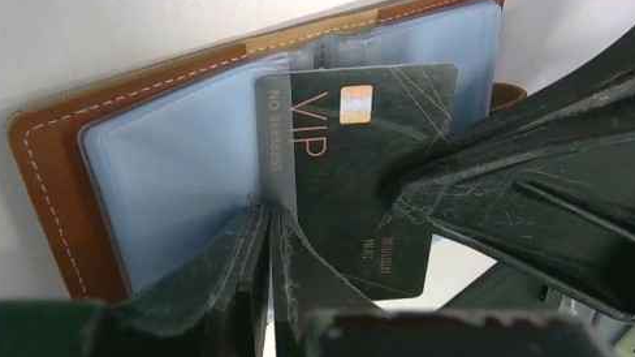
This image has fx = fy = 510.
[INFO] the black credit card ahead of fingertips along the approach axis: 12 millimeters
[INFO] side offset from the gripper to the black credit card: Right by 18 millimeters
